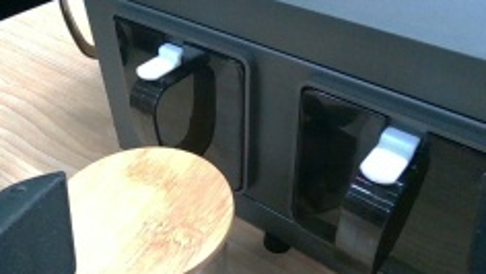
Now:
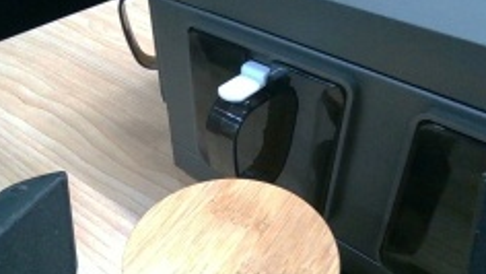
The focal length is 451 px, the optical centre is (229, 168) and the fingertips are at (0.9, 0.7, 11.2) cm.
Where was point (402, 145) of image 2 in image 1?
[293, 110]
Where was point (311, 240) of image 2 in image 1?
[212, 193]
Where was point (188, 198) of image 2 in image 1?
[108, 165]
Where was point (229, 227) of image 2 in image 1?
[141, 187]
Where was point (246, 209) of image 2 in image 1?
[158, 171]
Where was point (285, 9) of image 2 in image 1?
out of view
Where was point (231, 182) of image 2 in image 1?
[148, 150]
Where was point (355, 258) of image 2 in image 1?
[273, 218]
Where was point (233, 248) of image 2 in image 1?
[143, 203]
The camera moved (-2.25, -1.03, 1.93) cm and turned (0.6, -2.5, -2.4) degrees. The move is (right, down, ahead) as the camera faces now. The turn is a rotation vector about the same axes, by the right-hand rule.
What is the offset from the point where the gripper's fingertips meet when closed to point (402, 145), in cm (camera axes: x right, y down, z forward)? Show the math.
Match in image 1: (293, 110)
Lens distortion: small
With the camera's turn undone = (293, 110) rotated by (-0.6, 2.5, 2.4) degrees = (315, 118)
Disparity in x = 315 - 402 = -87 px
Pixels from centre = 315 - 229 = 86 px
Depth = (focal length * move right - pixels from centre * move ahead) / disparity = (451 * (-2.25) - 86 * 1.93) / (-87) = (-1014.75 - 165.98) / (-87) = -1180.73 / (-87) = 13.6 cm
Right of the camera = (x - centre x) * depth / focal length = (402 - 229) * 13.6 / 451 = 5.2 cm
Down from the camera = (y - centre y) * depth / focal length = (145 - 168) * 13.6 / 451 = -0.7 cm
Offset = (right, down, depth) - fingertips = (5.2, -0.7, 13.6) - (0.9, 0.7, 11.2) = (4.3, -1.4, 2.4) cm
If I closed now, would that point be between the fingertips? no
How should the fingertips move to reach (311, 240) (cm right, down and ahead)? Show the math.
Match in image 1: (212, 193)
Lens distortion: small
With the camera's turn undone = (212, 193) rotated by (-0.6, 2.5, 2.4) degrees = (231, 197)
Disparity in x = 231 - 311 = -80 px
Pixels from centre = 231 - 229 = 2 px
Depth = (focal length * move right - pixels from centre * move ahead) / disparity = (451 * (-2.25) - 2 * 1.93) / (-80) = (-1014.75 - 3.86) / (-80) = -1018.61 / (-80) = 12.7 cm
Right of the camera = (x - centre x) * depth / focal length = (311 - 229) * 12.7 / 451 = 2.3 cm
Down from the camera = (y - centre y) * depth / focal length = (240 - 168) * 12.7 / 451 = 2.0 cm
Offset = (right, down, depth) - fingertips = (2.3, 2.0, 12.7) - (0.9, 0.7, 11.2) = (1.4, 1.3, 1.5) cm
If I closed now, would that point be between the fingertips? maybe
